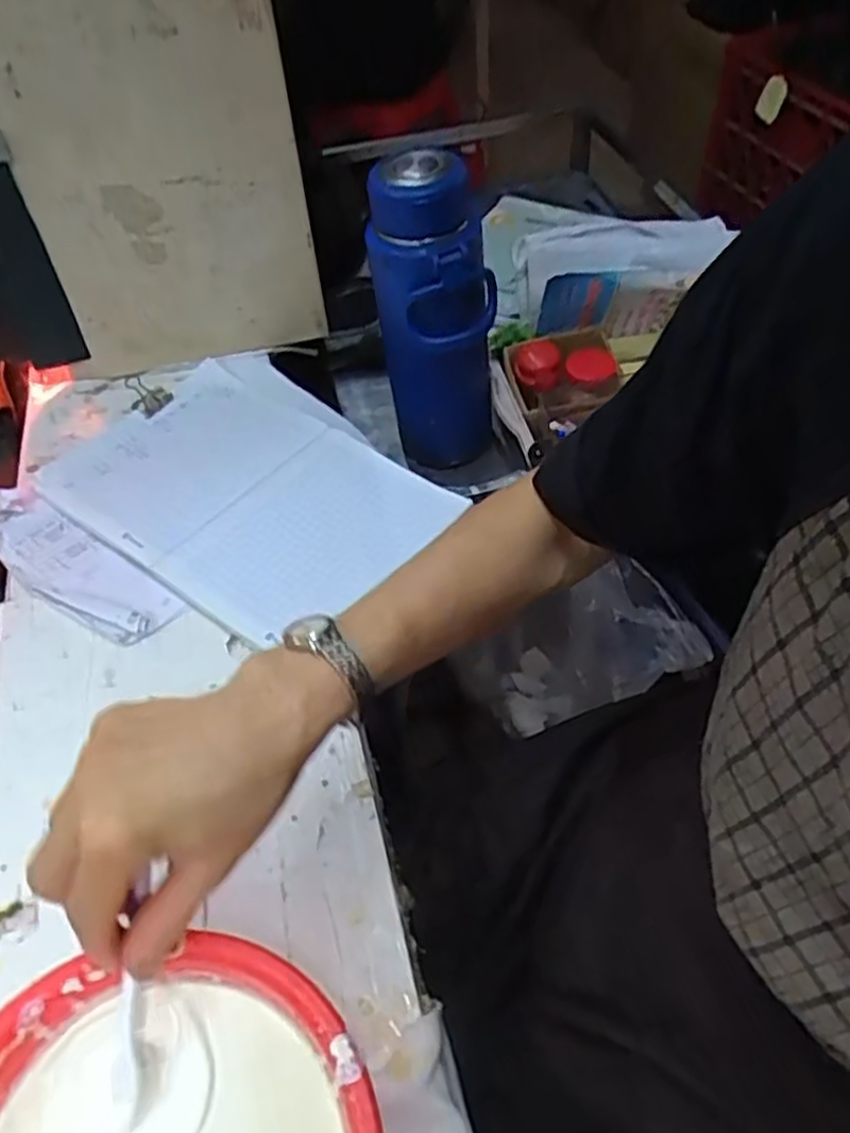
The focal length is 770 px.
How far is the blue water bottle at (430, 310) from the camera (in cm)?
71.0
